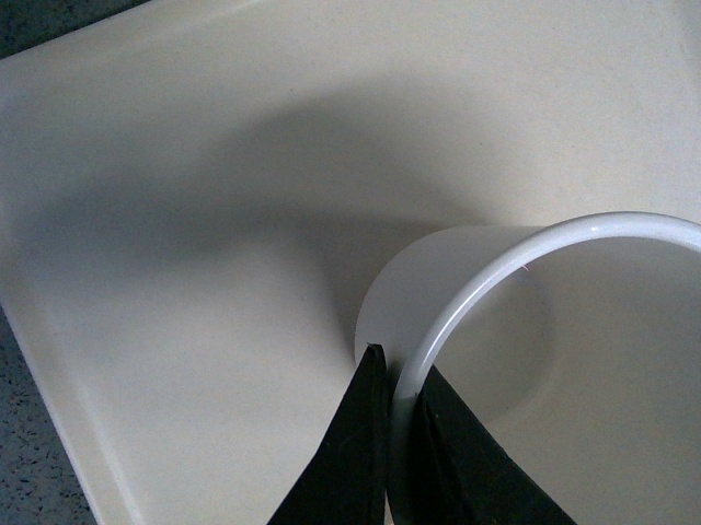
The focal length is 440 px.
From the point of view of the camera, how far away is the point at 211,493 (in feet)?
0.547

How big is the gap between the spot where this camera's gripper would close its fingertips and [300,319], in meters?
0.071

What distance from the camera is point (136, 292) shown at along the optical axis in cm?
16.5

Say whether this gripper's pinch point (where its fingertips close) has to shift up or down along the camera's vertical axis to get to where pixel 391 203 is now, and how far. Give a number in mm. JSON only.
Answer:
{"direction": "up", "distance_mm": 46}

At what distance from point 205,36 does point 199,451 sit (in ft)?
0.515

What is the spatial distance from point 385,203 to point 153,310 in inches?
3.82

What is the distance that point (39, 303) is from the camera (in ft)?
0.533

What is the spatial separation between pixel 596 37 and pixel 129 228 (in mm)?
198

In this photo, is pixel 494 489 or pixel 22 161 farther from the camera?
pixel 22 161

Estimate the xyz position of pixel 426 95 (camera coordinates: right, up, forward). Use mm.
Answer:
(30, 67, 170)

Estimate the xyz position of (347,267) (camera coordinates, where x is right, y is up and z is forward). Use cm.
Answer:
(-0.1, 0.1, 16.8)

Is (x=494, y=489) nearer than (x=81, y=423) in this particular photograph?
Yes

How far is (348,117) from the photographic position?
0.167 meters

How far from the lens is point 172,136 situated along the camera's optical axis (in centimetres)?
16.4

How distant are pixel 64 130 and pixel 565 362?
20.5 centimetres

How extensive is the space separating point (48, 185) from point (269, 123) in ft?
0.281

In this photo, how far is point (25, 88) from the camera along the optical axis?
0.158 m

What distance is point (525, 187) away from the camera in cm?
17.1

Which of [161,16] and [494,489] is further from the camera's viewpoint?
[161,16]

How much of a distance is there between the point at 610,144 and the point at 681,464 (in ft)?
0.388

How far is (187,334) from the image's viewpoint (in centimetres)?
16.6

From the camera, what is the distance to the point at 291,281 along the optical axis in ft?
0.549

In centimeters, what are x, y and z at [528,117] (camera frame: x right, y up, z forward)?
(7.0, 6.0, 17.2)

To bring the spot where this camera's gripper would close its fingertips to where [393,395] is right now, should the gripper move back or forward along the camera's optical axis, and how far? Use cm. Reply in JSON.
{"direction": "back", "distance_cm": 2.1}

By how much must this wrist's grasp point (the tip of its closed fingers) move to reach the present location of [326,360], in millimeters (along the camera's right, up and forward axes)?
(-18, -14, 66)
